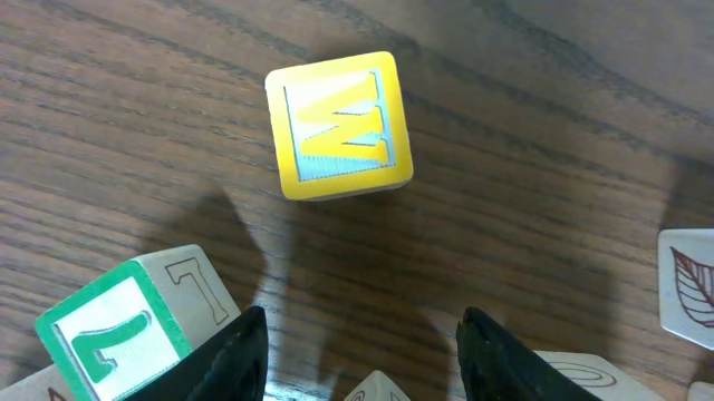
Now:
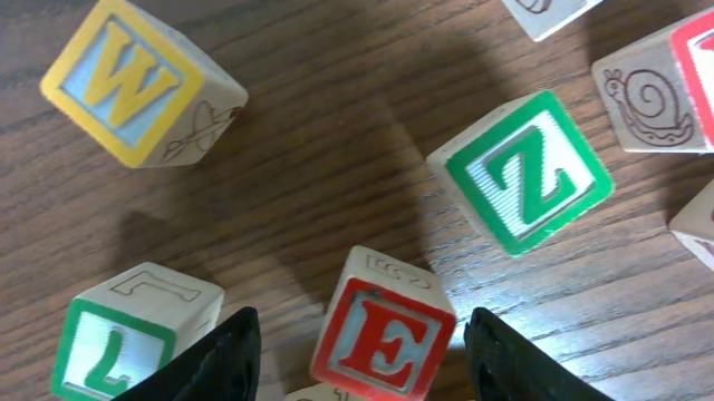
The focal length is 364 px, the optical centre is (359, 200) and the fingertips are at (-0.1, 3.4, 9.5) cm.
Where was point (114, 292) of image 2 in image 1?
[166, 273]
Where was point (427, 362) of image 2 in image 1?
out of view
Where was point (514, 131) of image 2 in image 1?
out of view
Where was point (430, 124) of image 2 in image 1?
[526, 322]
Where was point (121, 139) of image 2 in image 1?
[296, 166]
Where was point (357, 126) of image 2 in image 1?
[468, 278]
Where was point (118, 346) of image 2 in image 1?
[134, 332]
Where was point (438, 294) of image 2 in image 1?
out of view
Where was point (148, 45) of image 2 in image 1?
[386, 115]
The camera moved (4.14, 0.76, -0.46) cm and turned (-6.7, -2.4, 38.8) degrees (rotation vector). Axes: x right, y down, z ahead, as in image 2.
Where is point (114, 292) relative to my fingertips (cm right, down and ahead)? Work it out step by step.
In image 1: (166, 273)
Lens distortion: small
With the camera's turn undone = (166, 273) rotated by (6.7, 2.4, -38.8) degrees = (260, 326)
Parallax in x = 260 - 114 = 146 px
Pixels from centre = 260 - 359 = -99 px
Depth = (focal length * move right - pixels from centre * move ahead) / parallax = (364 * 4.14 - (-99) * (-0.46)) / 146 = (1506.96 - 45.54) / 146 = 1461.42 / 146 = 10.0 cm
Right of the camera = (x - centre x) * depth / focal length = (114 - 359) * 10.0 / 364 = -6.7 cm
Down from the camera = (y - centre y) * depth / focal length = (292 - 200) * 10.0 / 364 = 2.5 cm
From the fingertips = (right, down, depth) - fingertips = (-6.7, 2.5, 10.0) - (-0.1, 3.4, 9.5) = (-6.6, -0.9, 0.5) cm
Would closing now pinch that exact spot? no
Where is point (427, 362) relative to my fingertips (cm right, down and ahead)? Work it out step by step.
In image 1: out of view, so can't triangulate
Depth ~ 9.0 cm
Right of the camera = (x - centre x) * depth / focal length = (427 - 359) * 9.0 / 364 = 1.7 cm
Down from the camera = (y - centre y) * depth / focal length = (362 - 200) * 9.0 / 364 = 4.0 cm
From the fingertips = (right, down, depth) - fingertips = (1.7, 4.0, 9.0) - (-0.1, 3.4, 9.5) = (1.8, 0.6, -0.5) cm
Would closing now pinch that exact spot? yes
